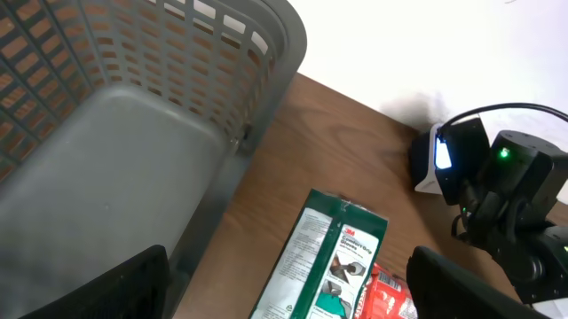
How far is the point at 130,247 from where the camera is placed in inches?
14.94

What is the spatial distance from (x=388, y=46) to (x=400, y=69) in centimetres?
5.6

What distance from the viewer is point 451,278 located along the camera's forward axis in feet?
0.234

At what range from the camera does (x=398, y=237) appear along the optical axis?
52.9 centimetres

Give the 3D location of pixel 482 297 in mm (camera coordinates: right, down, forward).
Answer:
(43, 30, 62)

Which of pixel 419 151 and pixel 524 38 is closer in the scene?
pixel 524 38

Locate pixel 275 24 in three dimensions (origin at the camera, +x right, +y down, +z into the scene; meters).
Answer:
(-0.010, -0.123, 0.260)

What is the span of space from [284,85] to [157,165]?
28.0 cm

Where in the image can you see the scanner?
(436, 159)

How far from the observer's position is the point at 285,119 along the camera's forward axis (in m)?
0.562

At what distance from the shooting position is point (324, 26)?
512mm

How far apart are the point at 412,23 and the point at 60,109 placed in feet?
1.754

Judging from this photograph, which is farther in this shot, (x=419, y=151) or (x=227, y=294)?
(x=419, y=151)

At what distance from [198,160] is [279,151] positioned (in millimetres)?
148

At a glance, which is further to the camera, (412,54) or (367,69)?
(367,69)

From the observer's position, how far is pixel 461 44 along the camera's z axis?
0.457 metres

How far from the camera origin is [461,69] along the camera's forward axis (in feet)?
1.617

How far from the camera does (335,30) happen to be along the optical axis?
20.14 inches
